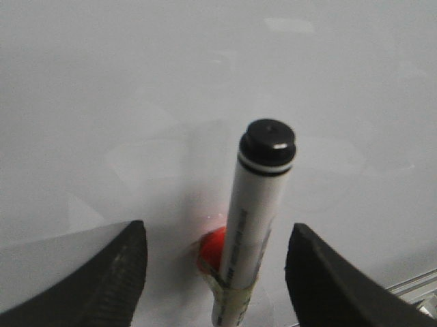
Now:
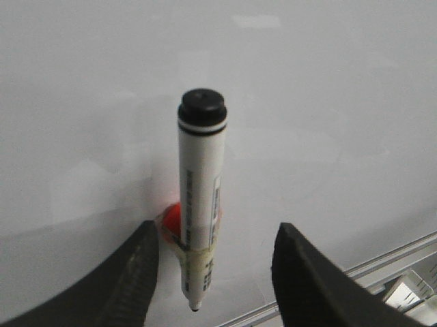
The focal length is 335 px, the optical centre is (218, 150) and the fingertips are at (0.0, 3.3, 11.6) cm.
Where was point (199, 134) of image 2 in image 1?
[261, 173]
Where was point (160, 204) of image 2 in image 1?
[197, 230]
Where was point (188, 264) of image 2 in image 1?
[224, 300]
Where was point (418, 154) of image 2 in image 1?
out of view
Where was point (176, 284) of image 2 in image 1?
[203, 309]
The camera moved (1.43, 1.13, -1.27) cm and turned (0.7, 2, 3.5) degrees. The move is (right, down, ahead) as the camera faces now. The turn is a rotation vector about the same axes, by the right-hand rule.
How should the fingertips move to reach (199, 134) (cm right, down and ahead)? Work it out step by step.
Same point in image 1: (261, 173)
Lens distortion: small
With the camera's turn undone = (261, 173) rotated by (-0.7, -2, -3.5) degrees = (251, 175)
Disparity in x = 251 - 199 = 52 px
Pixels from centre = 251 - 218 = 33 px
Depth = (focal length × move right - pixels from centre × move ahead) / disparity = (335 × 1.43 - 33 × (-1.27)) / 52 = (479.05 - (-41.91)) / 52 = 520.96 / 52 = 10.0 cm
Right of the camera = (x - centre x) × depth / focal length = (199 - 218) × 10.0 / 335 = -0.6 cm
Down from the camera = (y - centre y) × depth / focal length = (134 - 150) × 10.0 / 335 = -0.5 cm
From the fingertips = (right, down, depth) - fingertips = (-0.6, -0.5, 10.0) - (0.0, 3.3, 11.6) = (-0.6, -3.8, -1.6) cm
Is that point where the fingertips would close? no
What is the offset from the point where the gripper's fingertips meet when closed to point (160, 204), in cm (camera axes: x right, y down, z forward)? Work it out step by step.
Same point in image 1: (197, 230)
Lens distortion: small
With the camera's turn undone = (197, 230) rotated by (-0.7, -2, -3.5) degrees = (190, 236)
Disparity in y = 236 - 204 = 32 px
Pixels from centre = 236 - 150 = 86 px
Depth = (focal length × move down - pixels from centre × move ahead) / disparity = (335 × 1.13 - 86 × (-1.27)) / 32 = (378.55 - (-109.22)) / 32 = 487.77 / 32 = 15.2 cm
Right of the camera = (x - centre x) × depth / focal length = (160 - 218) × 15.2 / 335 = -2.6 cm
Down from the camera = (y - centre y) × depth / focal length = (204 - 150) × 15.2 / 335 = 2.5 cm
From the fingertips = (right, down, depth) - fingertips = (-2.6, 2.5, 15.2) - (0.0, 3.3, 11.6) = (-2.6, -0.8, 3.6) cm
Is that point where the fingertips would close? no
